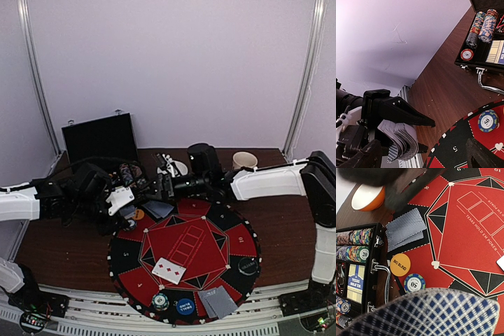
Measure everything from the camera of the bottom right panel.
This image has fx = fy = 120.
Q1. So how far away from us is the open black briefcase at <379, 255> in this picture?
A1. I'd estimate 263 millimeters.

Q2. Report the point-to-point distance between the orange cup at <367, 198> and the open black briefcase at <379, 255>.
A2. Somewhere around 168 millimeters.

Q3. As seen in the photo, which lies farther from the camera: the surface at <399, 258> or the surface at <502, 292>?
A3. That's the surface at <399, 258>.

